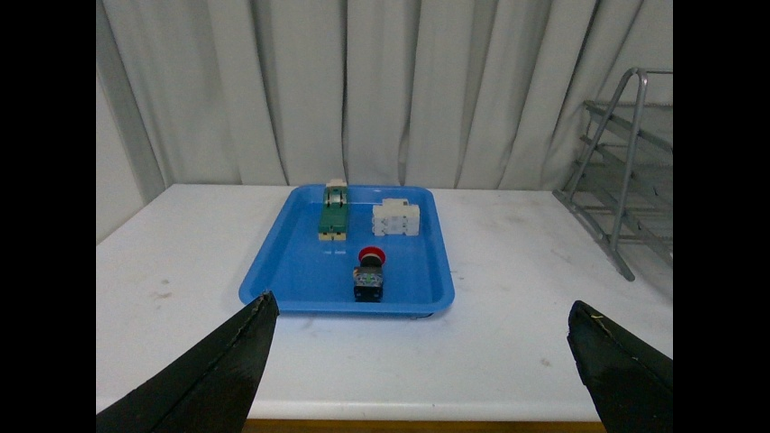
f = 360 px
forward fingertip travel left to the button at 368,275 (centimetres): 29
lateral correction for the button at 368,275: left
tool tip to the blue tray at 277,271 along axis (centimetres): 33
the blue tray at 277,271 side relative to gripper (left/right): left
